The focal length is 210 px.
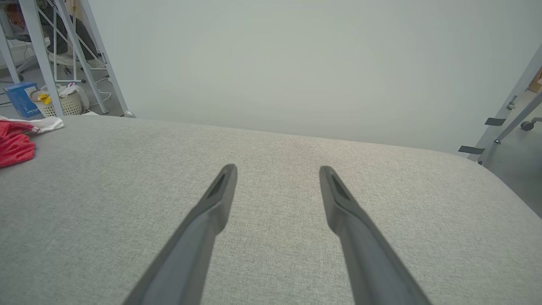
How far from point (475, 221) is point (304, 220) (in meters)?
0.234

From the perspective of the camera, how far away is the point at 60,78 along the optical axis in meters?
1.697

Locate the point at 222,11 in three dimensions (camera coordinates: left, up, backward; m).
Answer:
(0.114, 0.336, -0.496)

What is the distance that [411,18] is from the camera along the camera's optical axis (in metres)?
0.418

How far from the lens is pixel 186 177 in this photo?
297 mm

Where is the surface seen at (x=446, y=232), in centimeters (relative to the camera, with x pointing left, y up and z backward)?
(-21.6, -10.0, -24.9)

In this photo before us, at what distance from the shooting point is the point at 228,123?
675 mm

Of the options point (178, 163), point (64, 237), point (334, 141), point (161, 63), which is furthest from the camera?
point (161, 63)

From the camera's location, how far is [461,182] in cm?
33.3

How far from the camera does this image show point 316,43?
1.593 ft

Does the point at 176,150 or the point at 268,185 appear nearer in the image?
the point at 268,185

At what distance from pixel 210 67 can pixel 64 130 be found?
0.362 m

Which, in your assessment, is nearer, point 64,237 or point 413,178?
point 64,237

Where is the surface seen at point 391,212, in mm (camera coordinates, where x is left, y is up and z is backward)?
(-158, -80, -269)

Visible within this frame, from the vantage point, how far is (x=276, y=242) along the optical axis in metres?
0.225

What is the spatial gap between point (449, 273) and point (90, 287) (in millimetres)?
352

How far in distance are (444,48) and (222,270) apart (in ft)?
1.920

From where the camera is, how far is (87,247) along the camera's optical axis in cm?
21.0

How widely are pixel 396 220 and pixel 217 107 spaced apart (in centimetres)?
55.4

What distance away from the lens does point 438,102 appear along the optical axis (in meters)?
0.499

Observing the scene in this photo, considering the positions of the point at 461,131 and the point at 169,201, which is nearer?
the point at 169,201

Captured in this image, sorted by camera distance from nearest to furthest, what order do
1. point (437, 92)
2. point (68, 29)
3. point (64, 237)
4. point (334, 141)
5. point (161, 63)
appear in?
point (64, 237)
point (334, 141)
point (437, 92)
point (161, 63)
point (68, 29)

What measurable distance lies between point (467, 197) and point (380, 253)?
0.361 meters
